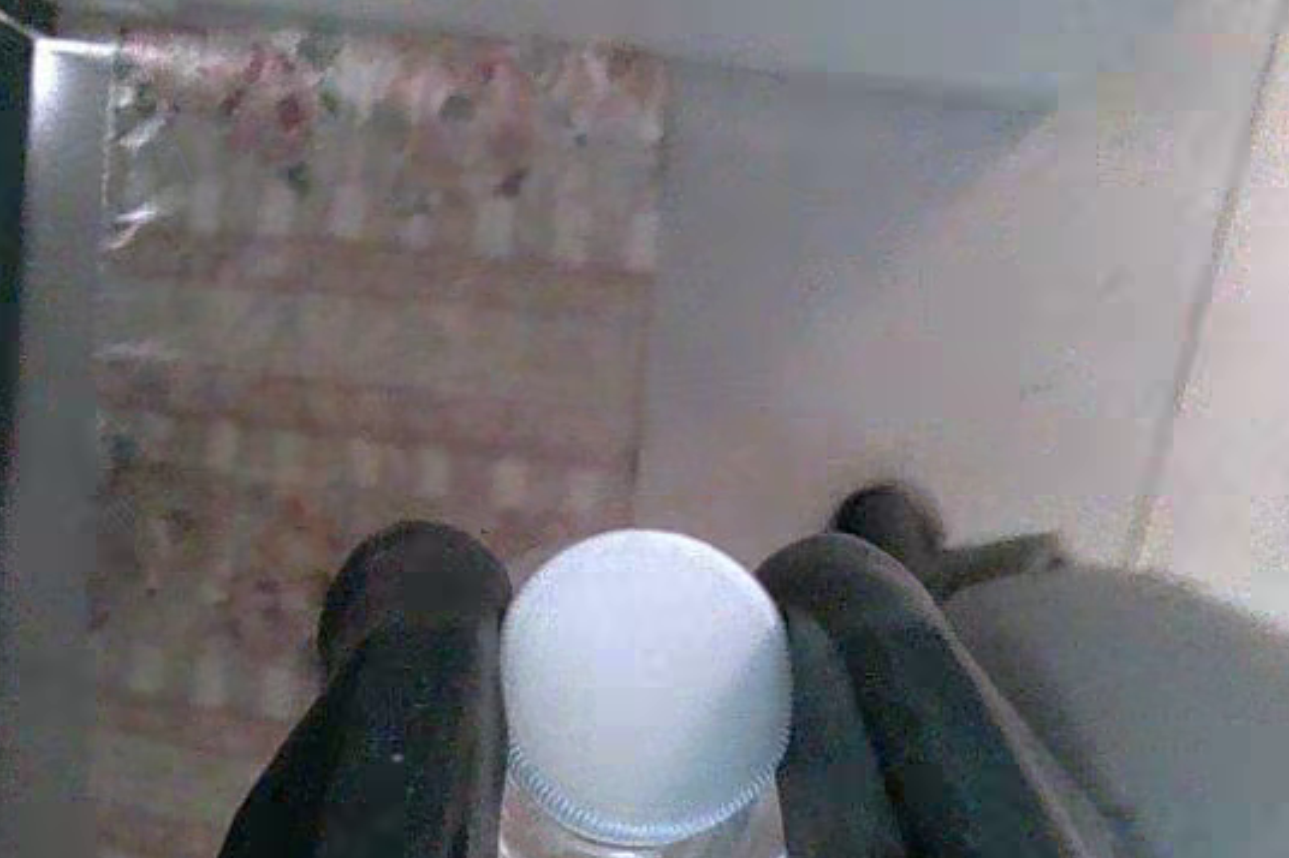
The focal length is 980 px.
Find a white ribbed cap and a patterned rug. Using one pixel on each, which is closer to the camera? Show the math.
White ribbed cap: at (645, 642), depth ≈ 8.8 cm
Patterned rug: at (378, 246), depth ≈ 65.7 cm
Depths: 8.8 < 65.7
Closer: white ribbed cap
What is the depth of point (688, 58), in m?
0.61
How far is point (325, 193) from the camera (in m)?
0.66
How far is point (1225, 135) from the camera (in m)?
0.58
